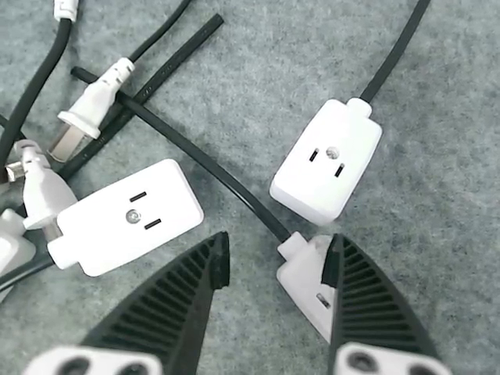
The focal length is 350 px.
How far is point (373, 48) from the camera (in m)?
0.18
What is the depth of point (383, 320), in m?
0.09
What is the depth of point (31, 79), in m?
0.15
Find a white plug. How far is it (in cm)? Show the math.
Pixel: (134, 215)
Edges: (52, 257), (190, 188)
Size in pixels = sqrt((190 - 52)^2 + (257 - 188)^2) = 154 px
Real size ≈ 5.7 cm
Depth = focal length * real size / size in pixels = 350 * 5.7 / 154 = 13.0 cm
